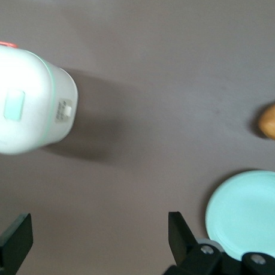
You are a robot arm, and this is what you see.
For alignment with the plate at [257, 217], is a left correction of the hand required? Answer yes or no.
No.

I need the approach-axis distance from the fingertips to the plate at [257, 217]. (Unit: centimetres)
27.4 cm.

